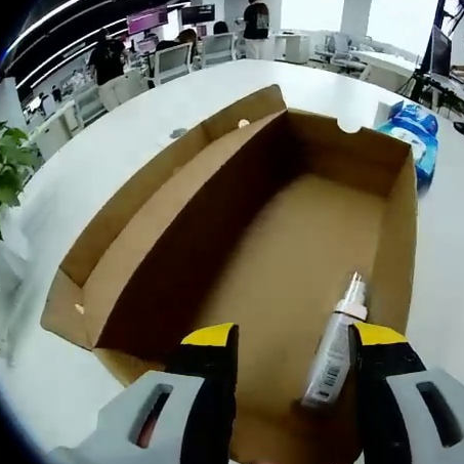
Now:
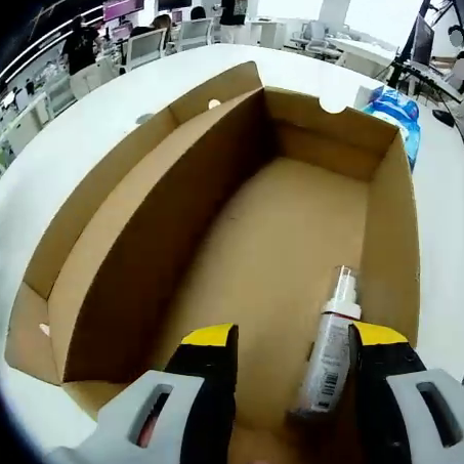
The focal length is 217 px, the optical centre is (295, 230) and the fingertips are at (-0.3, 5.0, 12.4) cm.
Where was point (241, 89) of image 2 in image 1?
[267, 110]
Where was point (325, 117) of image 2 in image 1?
[343, 136]
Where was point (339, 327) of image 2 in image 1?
[345, 325]
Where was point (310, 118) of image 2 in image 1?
[331, 137]
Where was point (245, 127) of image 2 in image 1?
[272, 145]
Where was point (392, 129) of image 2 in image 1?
[405, 146]
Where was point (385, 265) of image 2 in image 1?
[391, 270]
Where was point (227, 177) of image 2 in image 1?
[257, 190]
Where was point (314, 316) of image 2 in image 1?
[325, 314]
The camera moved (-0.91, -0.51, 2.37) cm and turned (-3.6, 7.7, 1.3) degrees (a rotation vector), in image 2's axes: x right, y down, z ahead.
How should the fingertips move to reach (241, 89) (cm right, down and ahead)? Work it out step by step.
In image 1: (267, 110)
Lens distortion: too large to triangulate
Depth by eye ≈ 20.0 cm
Right of the camera ≈ -6.1 cm
Down from the camera ≈ -15.8 cm
From the fingertips = (right, down, depth) − fingertips = (-6.1, -15.8, 20.0) − (-0.3, 5.0, 12.4) = (-5.8, -20.8, 7.6) cm
Between the fingers? no
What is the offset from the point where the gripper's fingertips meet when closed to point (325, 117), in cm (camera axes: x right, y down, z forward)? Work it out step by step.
In image 1: (343, 136)
Lens distortion: too large to triangulate
Depth by eye ≈ 20.3 cm
Right of the camera ≈ 3.1 cm
Down from the camera ≈ -11.9 cm
From the fingertips = (right, down, depth) − fingertips = (3.1, -11.9, 20.3) − (-0.3, 5.0, 12.4) = (3.4, -16.9, 7.9) cm
Between the fingers? no
